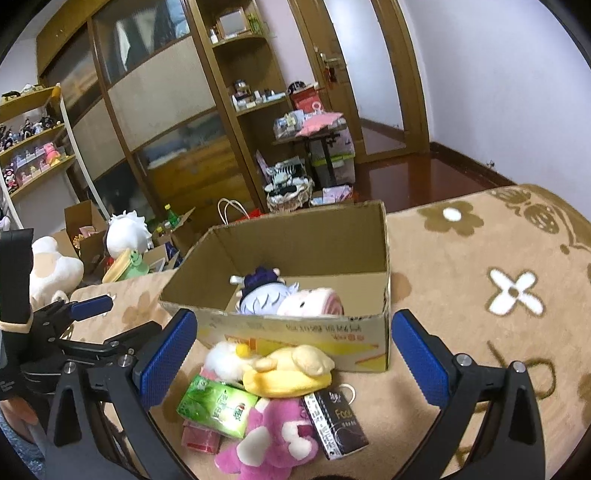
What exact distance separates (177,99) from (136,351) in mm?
1315

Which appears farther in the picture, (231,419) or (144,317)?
(144,317)

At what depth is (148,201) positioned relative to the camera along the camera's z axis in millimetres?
1303

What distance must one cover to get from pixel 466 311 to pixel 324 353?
17.5 cm

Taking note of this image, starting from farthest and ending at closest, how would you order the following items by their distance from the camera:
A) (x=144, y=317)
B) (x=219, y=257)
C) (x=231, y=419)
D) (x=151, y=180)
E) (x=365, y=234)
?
1. (x=151, y=180)
2. (x=144, y=317)
3. (x=219, y=257)
4. (x=365, y=234)
5. (x=231, y=419)

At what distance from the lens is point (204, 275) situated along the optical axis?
1.007ft

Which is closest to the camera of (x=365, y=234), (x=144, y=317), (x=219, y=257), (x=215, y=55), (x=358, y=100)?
(x=365, y=234)

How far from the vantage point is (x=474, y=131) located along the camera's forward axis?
1135 mm

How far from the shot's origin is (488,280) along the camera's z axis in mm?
216

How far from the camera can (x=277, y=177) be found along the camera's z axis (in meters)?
1.273

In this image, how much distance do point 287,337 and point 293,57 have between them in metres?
1.858

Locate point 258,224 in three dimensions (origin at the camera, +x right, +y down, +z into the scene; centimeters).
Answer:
(-4.9, -2.1, 30.0)

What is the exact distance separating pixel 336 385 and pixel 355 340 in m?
0.083

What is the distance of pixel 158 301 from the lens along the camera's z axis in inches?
8.86

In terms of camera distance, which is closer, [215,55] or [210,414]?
[210,414]

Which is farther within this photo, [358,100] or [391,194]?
[358,100]

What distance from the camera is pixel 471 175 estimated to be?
1.314 metres

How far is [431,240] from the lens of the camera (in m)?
0.309

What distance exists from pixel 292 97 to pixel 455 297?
5.208 feet

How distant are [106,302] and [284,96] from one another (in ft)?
4.337

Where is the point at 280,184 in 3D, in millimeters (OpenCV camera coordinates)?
(-85, -311, 1264)

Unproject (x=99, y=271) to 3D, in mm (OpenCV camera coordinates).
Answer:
(-1033, 158, 884)

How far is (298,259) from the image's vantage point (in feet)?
1.053
